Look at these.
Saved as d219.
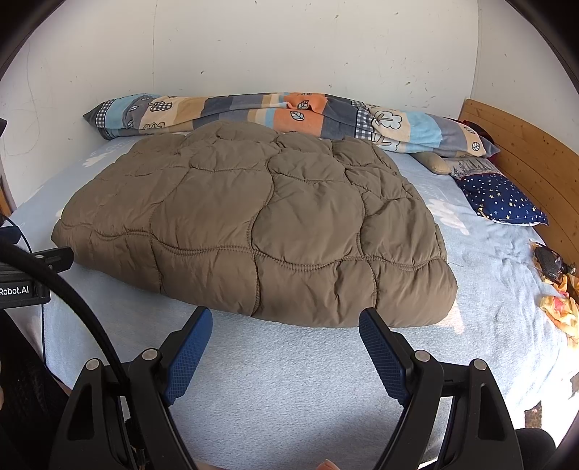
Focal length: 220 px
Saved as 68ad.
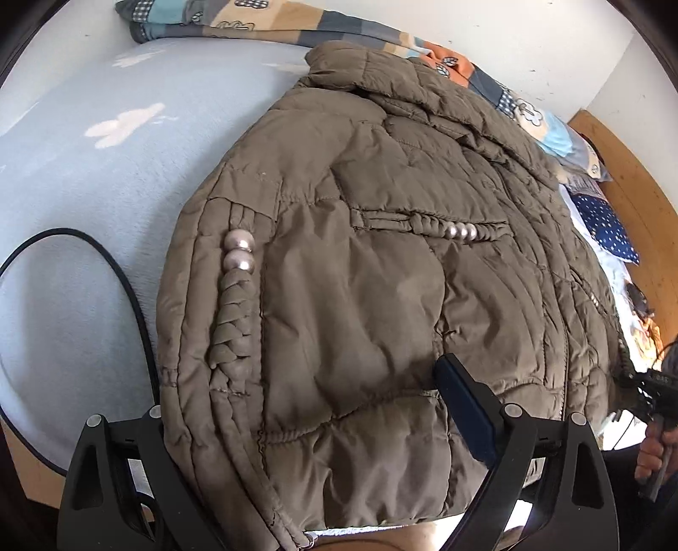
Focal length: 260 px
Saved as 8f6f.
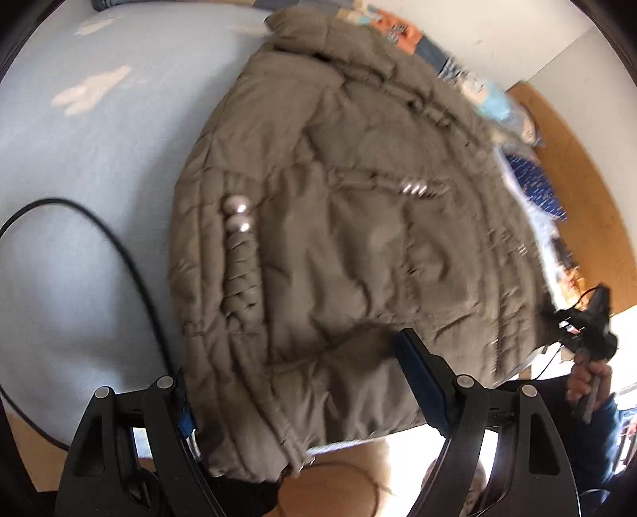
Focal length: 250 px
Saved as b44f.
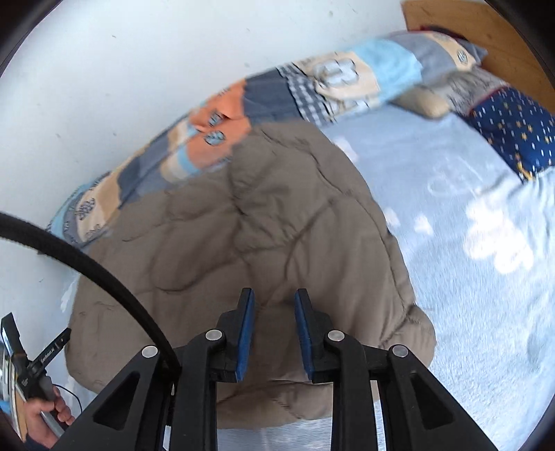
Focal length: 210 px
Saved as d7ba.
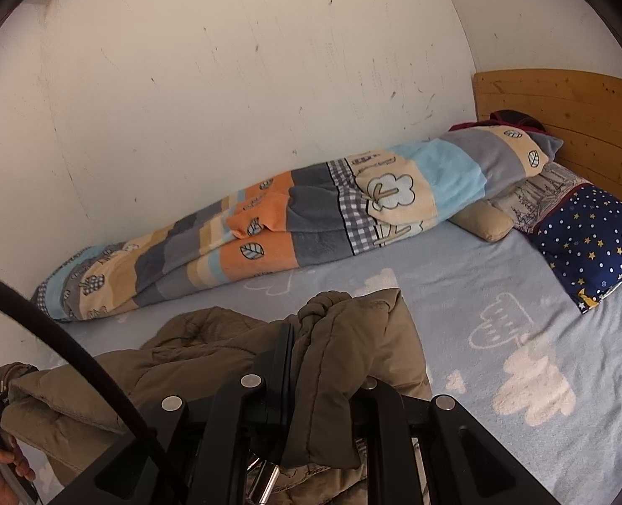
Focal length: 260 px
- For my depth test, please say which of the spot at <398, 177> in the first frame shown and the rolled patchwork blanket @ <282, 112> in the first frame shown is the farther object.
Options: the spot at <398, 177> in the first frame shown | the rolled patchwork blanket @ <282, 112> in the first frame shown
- the rolled patchwork blanket @ <282, 112> in the first frame shown
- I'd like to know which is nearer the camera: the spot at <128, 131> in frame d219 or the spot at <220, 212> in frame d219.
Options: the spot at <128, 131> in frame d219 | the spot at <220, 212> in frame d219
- the spot at <220, 212> in frame d219
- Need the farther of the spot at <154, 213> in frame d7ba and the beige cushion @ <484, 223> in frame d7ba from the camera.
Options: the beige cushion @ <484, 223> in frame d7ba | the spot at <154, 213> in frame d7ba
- the spot at <154, 213> in frame d7ba
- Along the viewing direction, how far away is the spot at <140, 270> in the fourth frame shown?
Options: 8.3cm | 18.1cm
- 18.1cm
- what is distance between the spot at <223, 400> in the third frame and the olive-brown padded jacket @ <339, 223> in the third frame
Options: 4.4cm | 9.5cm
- 9.5cm
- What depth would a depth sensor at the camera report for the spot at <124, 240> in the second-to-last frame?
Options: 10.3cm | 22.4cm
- 22.4cm
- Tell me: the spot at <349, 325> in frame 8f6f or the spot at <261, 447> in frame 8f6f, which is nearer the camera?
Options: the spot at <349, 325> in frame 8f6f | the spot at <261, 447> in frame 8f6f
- the spot at <261, 447> in frame 8f6f
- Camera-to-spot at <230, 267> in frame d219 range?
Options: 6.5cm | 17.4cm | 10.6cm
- 17.4cm
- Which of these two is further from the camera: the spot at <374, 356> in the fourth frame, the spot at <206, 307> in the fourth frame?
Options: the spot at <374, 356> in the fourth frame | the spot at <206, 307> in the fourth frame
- the spot at <206, 307> in the fourth frame
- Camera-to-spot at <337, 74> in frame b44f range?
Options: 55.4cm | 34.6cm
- 34.6cm
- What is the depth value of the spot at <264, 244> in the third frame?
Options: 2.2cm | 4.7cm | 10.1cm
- 10.1cm
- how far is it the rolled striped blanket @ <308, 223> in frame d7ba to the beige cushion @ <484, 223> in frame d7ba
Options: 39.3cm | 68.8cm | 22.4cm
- 39.3cm
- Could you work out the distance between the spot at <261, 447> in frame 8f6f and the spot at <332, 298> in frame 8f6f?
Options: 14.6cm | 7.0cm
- 7.0cm
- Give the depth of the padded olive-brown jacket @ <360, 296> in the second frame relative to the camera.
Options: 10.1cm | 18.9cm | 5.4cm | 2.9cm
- 10.1cm
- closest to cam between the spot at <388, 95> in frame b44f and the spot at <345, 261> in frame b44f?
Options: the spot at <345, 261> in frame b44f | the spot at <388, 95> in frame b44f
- the spot at <345, 261> in frame b44f
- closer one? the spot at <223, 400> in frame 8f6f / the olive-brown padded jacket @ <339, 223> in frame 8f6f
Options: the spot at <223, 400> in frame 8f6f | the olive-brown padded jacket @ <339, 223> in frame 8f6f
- the spot at <223, 400> in frame 8f6f
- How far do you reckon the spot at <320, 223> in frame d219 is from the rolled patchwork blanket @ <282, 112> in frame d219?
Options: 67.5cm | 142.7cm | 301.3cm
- 67.5cm
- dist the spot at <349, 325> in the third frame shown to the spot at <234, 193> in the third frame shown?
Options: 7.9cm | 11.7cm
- 7.9cm
